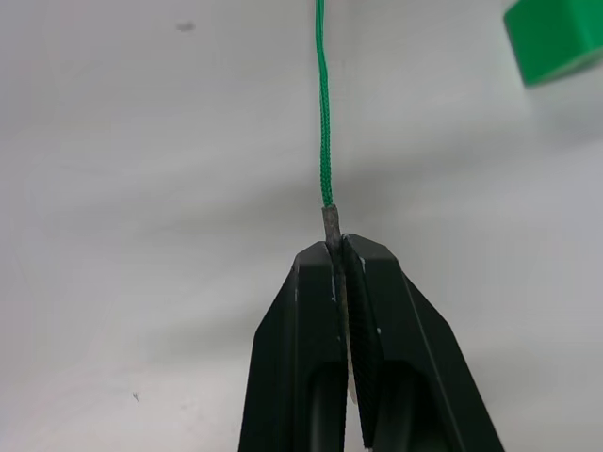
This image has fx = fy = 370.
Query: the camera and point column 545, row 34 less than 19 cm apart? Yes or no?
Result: Yes
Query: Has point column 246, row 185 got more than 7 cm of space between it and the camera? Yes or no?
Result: Yes
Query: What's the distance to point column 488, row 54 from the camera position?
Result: Approx. 13.2 cm
